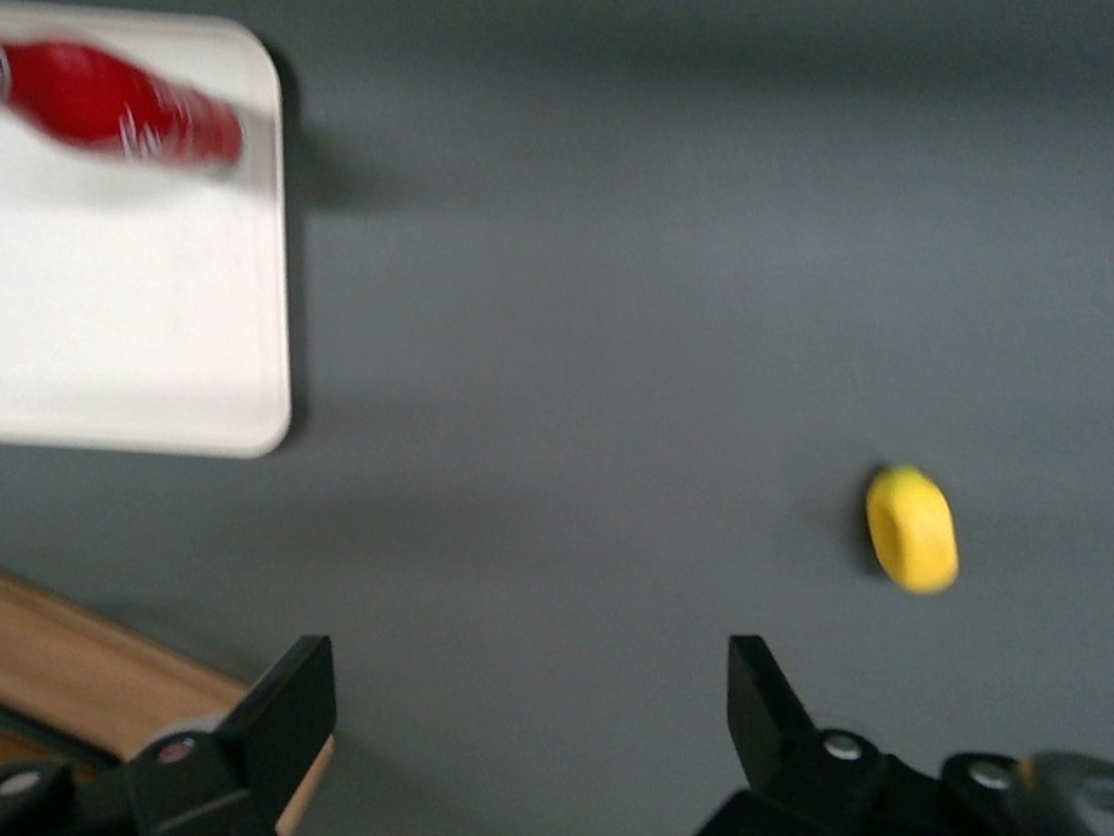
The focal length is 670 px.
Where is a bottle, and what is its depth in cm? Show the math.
Location: (91, 100)
Endpoints: (102, 152), (131, 64)
Size in the image = √((131 - 102)² + (152 - 64)²) = 93 px
True size ≈ 4.3 cm
Distance = focal length · true size / size in the image = 670 · 4.3 / 93 = 31.0 cm
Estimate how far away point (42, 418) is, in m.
0.454
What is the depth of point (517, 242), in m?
0.434
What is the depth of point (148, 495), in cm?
47.1
